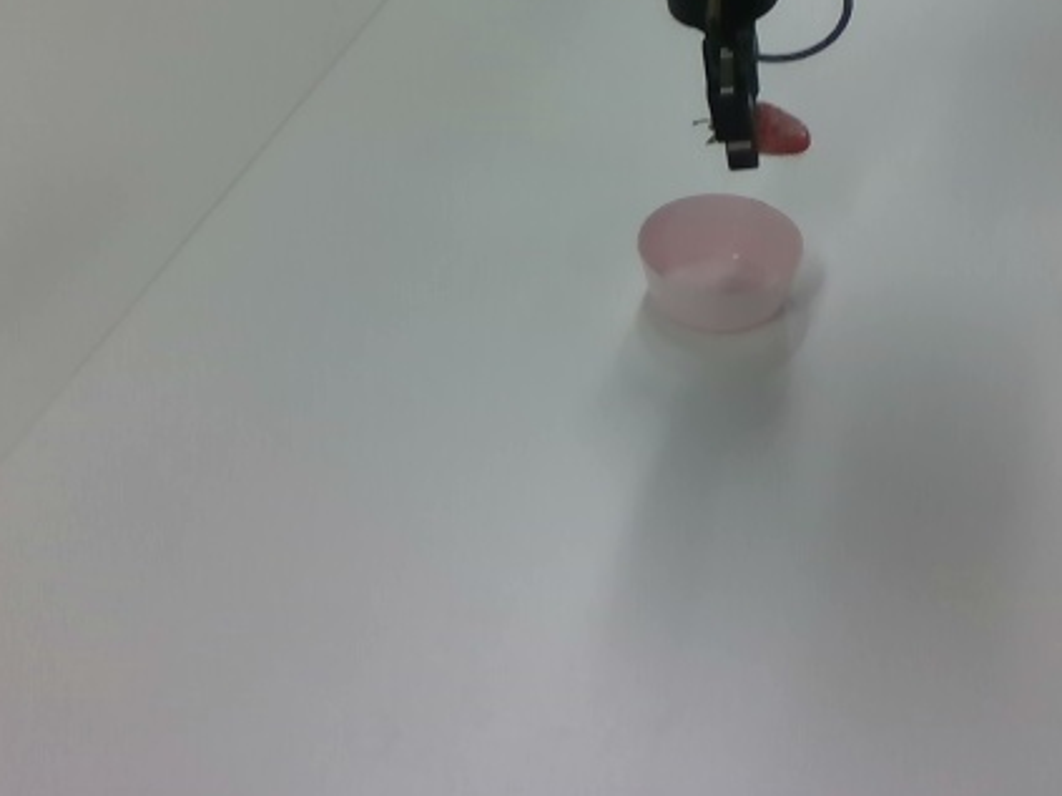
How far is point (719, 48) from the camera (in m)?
0.993
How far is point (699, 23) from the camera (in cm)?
98.6
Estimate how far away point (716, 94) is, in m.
0.983
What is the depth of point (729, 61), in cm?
99.5
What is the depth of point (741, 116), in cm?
99.7
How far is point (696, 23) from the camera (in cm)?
98.7
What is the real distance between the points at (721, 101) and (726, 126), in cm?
2.8
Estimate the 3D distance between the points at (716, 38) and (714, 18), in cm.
1.5
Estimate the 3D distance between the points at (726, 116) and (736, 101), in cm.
2.0
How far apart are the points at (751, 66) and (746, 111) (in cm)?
4.1
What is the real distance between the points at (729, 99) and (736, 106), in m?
0.009
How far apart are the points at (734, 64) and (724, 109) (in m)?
0.031
